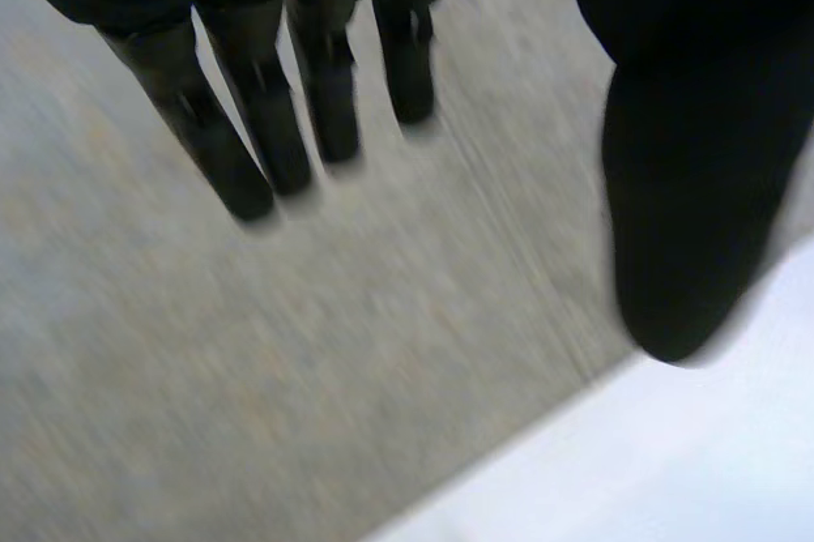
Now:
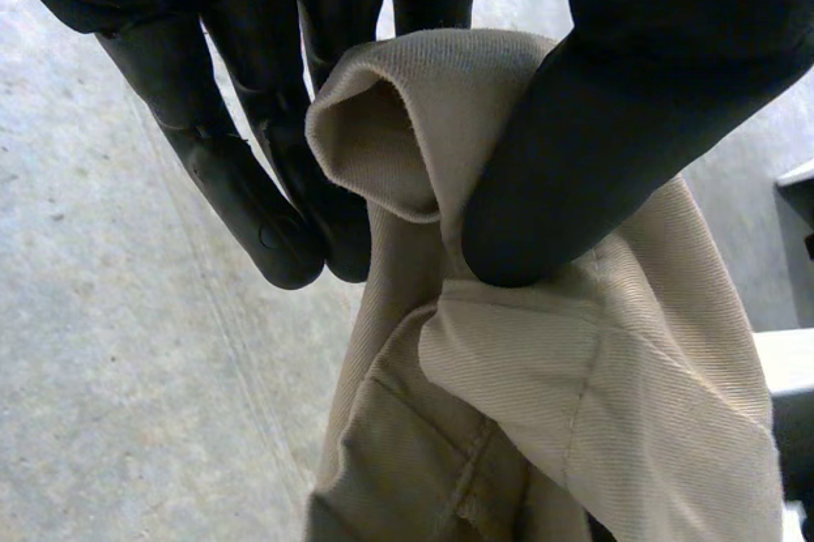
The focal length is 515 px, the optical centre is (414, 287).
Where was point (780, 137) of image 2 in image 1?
out of view
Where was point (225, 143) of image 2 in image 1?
moved
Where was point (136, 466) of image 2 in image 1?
[383, 297]
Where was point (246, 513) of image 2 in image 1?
[507, 351]
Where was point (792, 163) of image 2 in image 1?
out of view
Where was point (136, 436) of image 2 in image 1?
[376, 266]
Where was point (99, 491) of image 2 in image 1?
[349, 326]
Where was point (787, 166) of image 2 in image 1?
out of view
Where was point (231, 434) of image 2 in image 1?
[479, 260]
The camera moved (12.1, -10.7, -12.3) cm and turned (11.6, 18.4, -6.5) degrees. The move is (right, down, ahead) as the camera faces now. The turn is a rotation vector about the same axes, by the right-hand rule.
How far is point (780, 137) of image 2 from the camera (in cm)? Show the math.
Match in image 1: out of view, so can't triangulate
Depth by eye ≈ 136.5 cm
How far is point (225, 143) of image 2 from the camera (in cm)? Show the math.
Match in image 1: it moved, so can't triangulate
Depth by eye ≈ 12.3 cm
